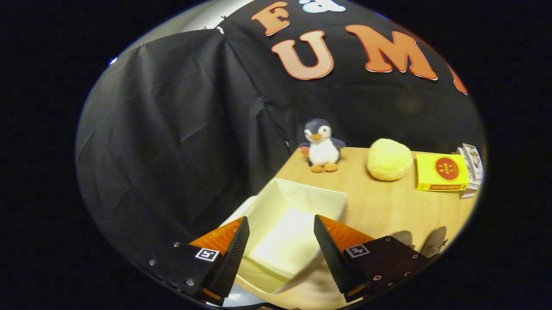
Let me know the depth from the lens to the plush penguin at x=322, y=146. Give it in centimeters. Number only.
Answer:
52.2
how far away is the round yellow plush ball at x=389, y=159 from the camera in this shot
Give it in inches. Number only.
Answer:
13.8
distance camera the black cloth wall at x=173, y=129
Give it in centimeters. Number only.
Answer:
49.3
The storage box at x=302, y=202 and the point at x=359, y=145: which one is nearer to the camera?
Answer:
storage box at x=302, y=202
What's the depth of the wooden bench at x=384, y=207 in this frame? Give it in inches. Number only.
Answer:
12.7
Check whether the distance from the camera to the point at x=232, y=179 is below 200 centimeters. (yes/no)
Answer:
Yes
